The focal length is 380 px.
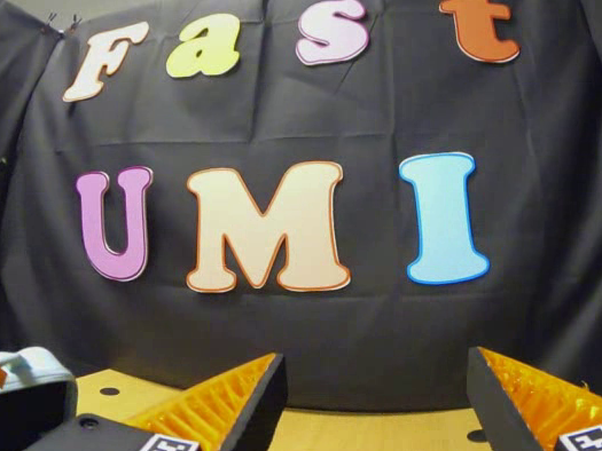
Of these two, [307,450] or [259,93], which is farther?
[259,93]

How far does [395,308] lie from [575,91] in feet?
2.478

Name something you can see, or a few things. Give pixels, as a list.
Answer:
- raised suitcase lid (38, 369)

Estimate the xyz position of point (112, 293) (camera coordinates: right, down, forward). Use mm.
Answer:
(-484, 202, 839)

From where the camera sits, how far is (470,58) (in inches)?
29.73

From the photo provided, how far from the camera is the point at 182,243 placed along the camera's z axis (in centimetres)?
81.5

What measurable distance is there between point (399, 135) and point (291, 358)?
601mm

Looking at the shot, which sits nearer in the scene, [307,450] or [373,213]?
[307,450]

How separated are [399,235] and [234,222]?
1.160ft

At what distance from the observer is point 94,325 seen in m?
0.850

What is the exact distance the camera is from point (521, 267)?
673 millimetres

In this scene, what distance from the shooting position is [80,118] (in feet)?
3.122

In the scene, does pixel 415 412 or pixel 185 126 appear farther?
pixel 185 126

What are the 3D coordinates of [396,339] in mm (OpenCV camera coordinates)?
(184, 269, 708)

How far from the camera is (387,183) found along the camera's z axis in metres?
0.758

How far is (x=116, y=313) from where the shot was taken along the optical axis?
83.4 centimetres

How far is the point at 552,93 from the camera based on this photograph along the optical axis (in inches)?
27.48

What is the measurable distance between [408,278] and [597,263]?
47.0 centimetres
